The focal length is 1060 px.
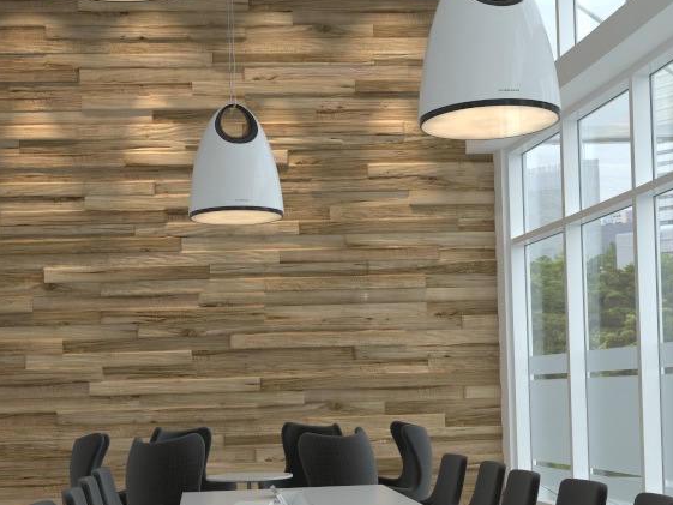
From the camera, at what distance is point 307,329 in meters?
12.7

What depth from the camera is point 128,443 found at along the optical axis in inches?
486

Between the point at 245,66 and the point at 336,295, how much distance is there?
294 centimetres

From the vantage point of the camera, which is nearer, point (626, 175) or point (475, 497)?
point (475, 497)

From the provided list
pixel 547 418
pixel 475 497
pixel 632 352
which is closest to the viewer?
pixel 475 497

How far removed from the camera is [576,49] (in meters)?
10.1

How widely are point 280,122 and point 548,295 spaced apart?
380 cm

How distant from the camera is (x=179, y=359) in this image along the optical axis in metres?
12.5

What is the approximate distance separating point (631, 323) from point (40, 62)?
294 inches

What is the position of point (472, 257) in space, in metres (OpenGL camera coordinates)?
(1.64, -0.07, -13.02)

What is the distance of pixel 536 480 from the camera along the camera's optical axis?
5677 millimetres

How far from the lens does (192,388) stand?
41.0 ft

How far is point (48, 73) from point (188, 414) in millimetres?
4333

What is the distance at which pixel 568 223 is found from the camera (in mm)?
11195

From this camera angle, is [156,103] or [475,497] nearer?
[475,497]

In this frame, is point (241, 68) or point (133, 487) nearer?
point (133, 487)

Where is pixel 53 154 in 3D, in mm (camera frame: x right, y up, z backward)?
(-3339, 1147, -12739)

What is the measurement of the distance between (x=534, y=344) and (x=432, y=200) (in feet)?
7.00

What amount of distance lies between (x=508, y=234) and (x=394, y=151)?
5.57ft

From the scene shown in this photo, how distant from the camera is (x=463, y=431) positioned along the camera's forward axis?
12689 mm

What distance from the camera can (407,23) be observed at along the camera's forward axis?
1333 cm

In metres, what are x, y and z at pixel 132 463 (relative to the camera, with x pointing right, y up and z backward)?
(-1.63, -1.68, -8.33)

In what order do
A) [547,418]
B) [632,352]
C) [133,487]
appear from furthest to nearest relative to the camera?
[547,418] > [632,352] > [133,487]
